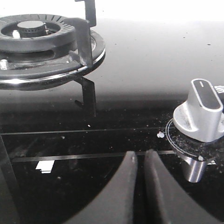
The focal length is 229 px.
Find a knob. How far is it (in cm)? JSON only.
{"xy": [201, 117], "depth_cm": 16.8}
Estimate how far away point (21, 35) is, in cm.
28.9
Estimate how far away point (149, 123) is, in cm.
20.3
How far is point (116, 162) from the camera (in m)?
0.17
